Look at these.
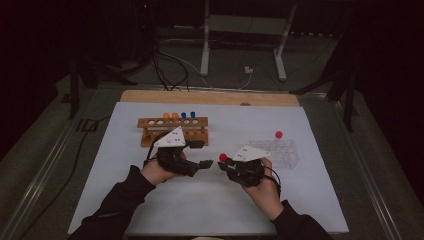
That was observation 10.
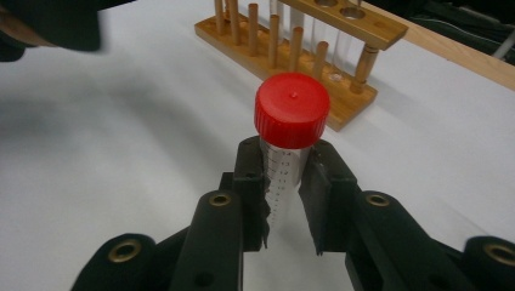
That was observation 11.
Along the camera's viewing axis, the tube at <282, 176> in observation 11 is 8.4 centimetres out.
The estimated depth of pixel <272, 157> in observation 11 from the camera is 7.8 centimetres.
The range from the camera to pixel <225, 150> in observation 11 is 24.4 centimetres.
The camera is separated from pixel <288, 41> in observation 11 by 33.2 centimetres.
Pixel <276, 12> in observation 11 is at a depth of 27.9 centimetres.
